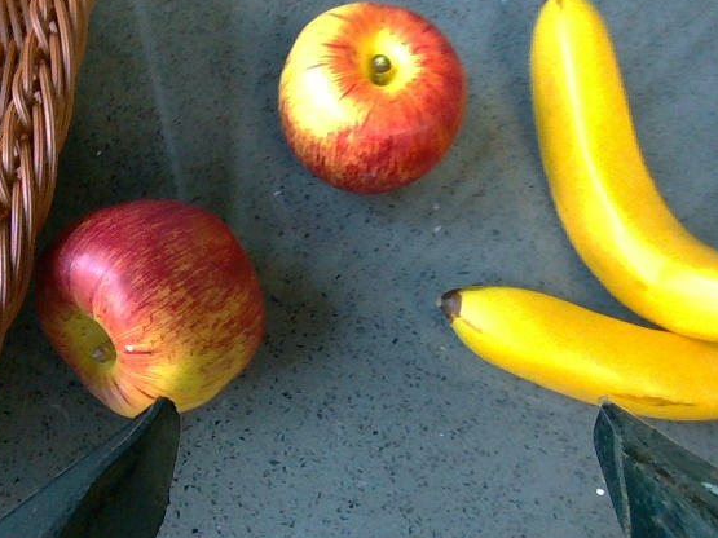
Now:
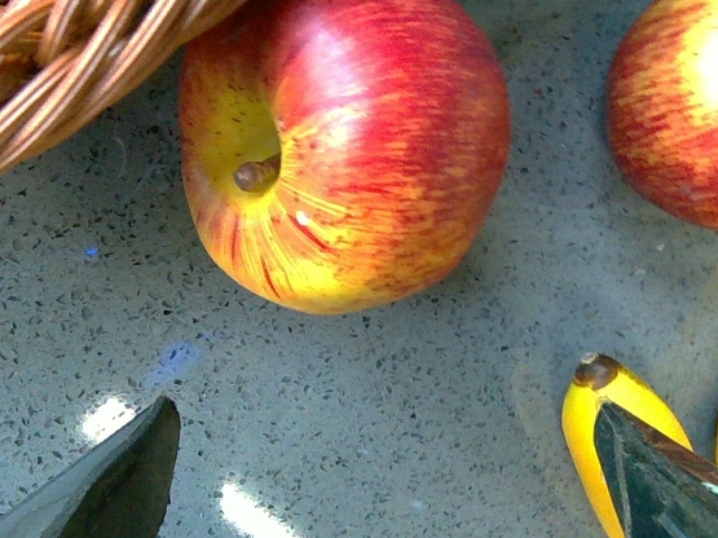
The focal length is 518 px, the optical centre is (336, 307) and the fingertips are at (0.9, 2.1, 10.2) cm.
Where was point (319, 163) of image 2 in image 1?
[112, 315]
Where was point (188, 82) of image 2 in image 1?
[48, 335]
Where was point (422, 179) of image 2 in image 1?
[163, 283]
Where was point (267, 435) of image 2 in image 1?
[284, 523]
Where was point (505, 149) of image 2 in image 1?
[223, 237]
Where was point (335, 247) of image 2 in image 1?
[155, 347]
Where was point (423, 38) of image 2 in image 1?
[120, 228]
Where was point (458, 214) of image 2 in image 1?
[208, 284]
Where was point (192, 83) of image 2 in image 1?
[50, 334]
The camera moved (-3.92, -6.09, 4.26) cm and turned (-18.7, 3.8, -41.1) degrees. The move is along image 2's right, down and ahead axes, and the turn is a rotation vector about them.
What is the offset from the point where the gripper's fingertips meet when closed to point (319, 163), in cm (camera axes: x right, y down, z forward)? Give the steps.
Match in image 1: (112, 315)
Lens distortion: small
Corrected for the turn = (112, 315) rotated by (18.7, -3.8, 41.1) degrees = (168, -35)
Disparity in y = -35 − 163 = -198 px
Pixels from centre = -35 − 307 = -342 px
Depth = (focal length × move down − pixels from centre × move ahead) / disparity = (518 × (-6.09) − (-342) × 4.26) / (-198) = (-3154.62 − (-1456.92)) / (-198) = -1697.7 / (-198) = 8.6 cm
Right of the camera = (x − centre x) × depth / focal length = (319 − 336) × 8.6 / 518 = -0.3 cm
Down from the camera = (y − centre y) × depth / focal length = (163 − 307) × 8.6 / 518 = -2.4 cm
Offset = (right, down, depth) − fingertips = (-0.3, -2.4, 8.6) − (0.9, 2.1, 10.2) = (-1.2, -4.5, -1.6) cm
Would the fingertips close on that exact spot? no
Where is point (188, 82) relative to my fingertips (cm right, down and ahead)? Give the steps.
Match in image 1: (48, 335)
Lens distortion: small
Corrected for the turn = (48, 335) rotated by (18.7, -3.8, 41.1) degrees = (95, -70)
Disparity in y = -70 − 82 = -152 px
Pixels from centre = -70 − 307 = -377 px
Depth = (focal length × move down − pixels from centre × move ahead) / disparity = (518 × (-6.09) − (-377) × 4.26) / (-152) = (-3154.62 − (-1606.02)) / (-152) = -1548.6 / (-152) = 10.2 cm
Right of the camera = (x − centre x) × depth / focal length = (188 − 336) × 10.2 / 518 = -2.9 cm
Down from the camera = (y − centre y) × depth / focal length = (82 − 307) × 10.2 / 518 = -4.4 cm
Offset = (right, down, depth) − fingertips = (-2.9, -4.4, 10.2) − (0.9, 2.1, 10.2) = (-3.8, -6.5, 0.0) cm
Would the fingertips close on that exact spot? no
